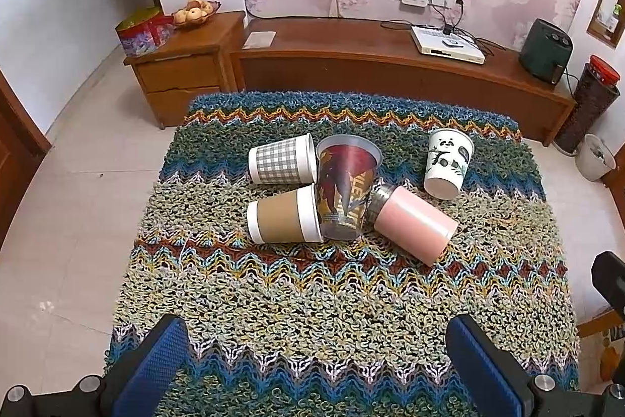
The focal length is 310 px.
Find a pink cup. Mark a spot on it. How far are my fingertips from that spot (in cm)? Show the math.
Where the fingertips would meet: at (313, 309), depth ≈ 13.1 cm
Pink cup: at (413, 224), depth ≈ 34.2 cm
Ahead = object depth - fingertip depth = 34.2 - 13.1 = 21.1 cm
Right of the fingertips ≈ 11.5 cm
Down from the fingertips ≈ -3.9 cm
Distance = √(ahead² + right² + down²) = √(21.1² + 11.5² + (-3.9)²) = 24.3 cm
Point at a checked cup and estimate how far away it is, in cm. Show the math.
Pixel: (283, 159)
Edges: (248, 168), (316, 157)
Size in the image = √((316 - 248)² + (168 - 157)²) = 69 px
Real size ≈ 9.1 cm
Depth = focal length × real size / size in the image = 310 × 9.1 / 69 = 40.9 cm
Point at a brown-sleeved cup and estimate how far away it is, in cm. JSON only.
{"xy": [285, 214], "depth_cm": 34.9}
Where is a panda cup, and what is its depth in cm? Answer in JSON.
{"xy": [447, 164], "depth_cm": 38.3}
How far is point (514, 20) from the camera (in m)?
1.112
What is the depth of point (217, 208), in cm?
42.5
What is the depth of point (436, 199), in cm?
42.2
